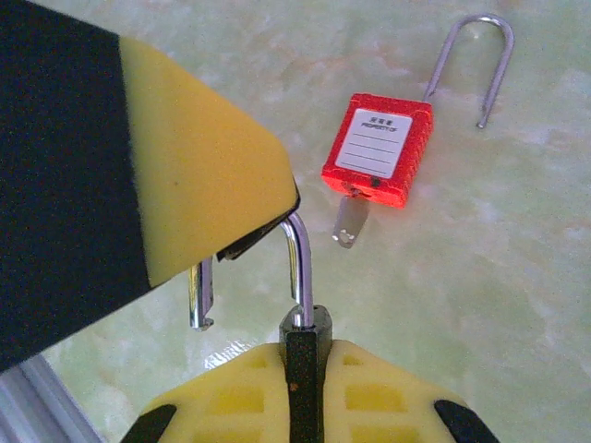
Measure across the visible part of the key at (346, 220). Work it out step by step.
Real size: about 1.3 cm
Edge pixels: (337, 218), (363, 225)
Size in pixels = sqrt((363 - 337)^2 + (225 - 218)^2) = 27 px
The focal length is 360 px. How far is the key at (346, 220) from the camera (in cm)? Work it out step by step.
Depth = focal length * real size / size in pixels = 360 * 1.3 / 27 = 17.3 cm
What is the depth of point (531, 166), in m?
0.154
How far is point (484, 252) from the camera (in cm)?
15.3
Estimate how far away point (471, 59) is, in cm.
17.5
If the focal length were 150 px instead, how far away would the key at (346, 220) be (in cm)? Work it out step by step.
Depth = focal length * real size / size in pixels = 150 * 1.3 / 27 = 7.2 cm
